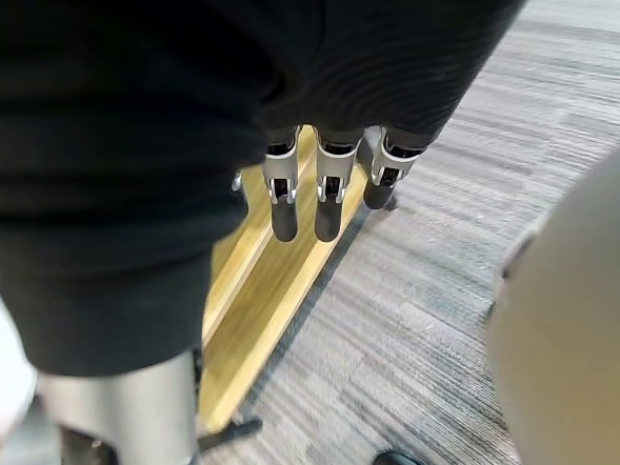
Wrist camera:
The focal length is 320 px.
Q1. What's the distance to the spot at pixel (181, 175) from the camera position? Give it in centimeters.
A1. Approximately 4.8 cm

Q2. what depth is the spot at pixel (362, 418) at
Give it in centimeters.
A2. Approximately 54.6 cm

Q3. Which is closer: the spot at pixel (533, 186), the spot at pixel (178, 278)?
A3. The spot at pixel (178, 278)

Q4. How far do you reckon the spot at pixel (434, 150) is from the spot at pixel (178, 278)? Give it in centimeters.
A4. Approximately 65.7 cm

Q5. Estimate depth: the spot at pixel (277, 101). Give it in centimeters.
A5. Approximately 6.2 cm

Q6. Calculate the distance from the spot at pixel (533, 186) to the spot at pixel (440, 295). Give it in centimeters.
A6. Approximately 23.6 cm

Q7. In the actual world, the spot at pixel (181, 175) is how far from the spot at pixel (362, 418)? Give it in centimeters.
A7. Approximately 61.1 cm

